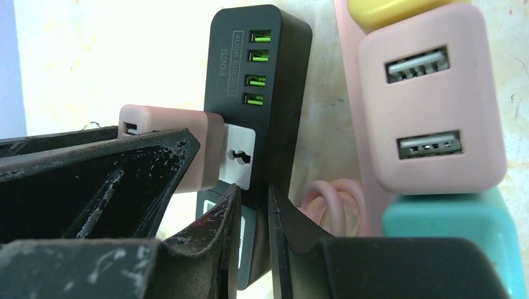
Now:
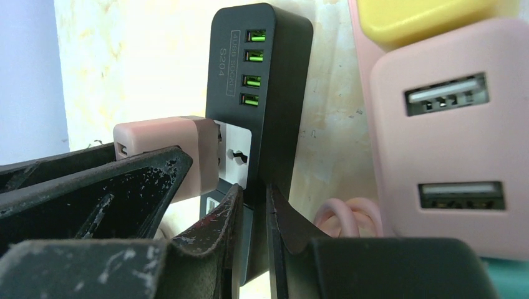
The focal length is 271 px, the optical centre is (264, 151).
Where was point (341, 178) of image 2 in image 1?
[321, 162]
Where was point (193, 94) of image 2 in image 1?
[173, 87]
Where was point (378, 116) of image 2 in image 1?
[363, 85]
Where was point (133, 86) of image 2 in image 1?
[108, 81]
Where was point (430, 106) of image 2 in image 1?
[404, 77]
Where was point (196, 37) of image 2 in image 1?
[177, 30]
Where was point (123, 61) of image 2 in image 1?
[96, 55]
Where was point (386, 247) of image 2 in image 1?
on the gripper
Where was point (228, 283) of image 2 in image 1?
on the gripper
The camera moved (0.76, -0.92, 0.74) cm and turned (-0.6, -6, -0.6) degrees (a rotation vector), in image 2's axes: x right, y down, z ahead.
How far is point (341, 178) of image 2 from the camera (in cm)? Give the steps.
Same point in image 1: (321, 162)
Lens distortion: small
With the camera's turn undone = (321, 162) rotated by (0.6, 6, 0.6) degrees = (351, 160)
Parallax in y = 160 - 178 = -18 px
Pixels from centre = 160 - 151 = 9 px
Depth = (focal length · move down - pixels from centre · move ahead) / parallax = (271 · (-0.92) - 9 · 0.74) / (-18) = (-249.32 - 6.66) / (-18) = -255.98 / (-18) = 14.2 cm
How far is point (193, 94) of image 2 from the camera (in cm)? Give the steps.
Same point in image 1: (173, 87)
Lens distortion: small
With the camera's turn undone = (173, 87) rotated by (0.6, 6, 0.6) degrees = (204, 85)
Parallax in x = 204 - 193 = 11 px
Pixels from centre = 204 - 264 = -60 px
Depth = (focal length · move right - pixels from centre · move ahead) / parallax = (271 · 0.76 - (-60) · 0.74) / 11 = (205.96 - (-44.4)) / 11 = 250.36 / 11 = 22.8 cm
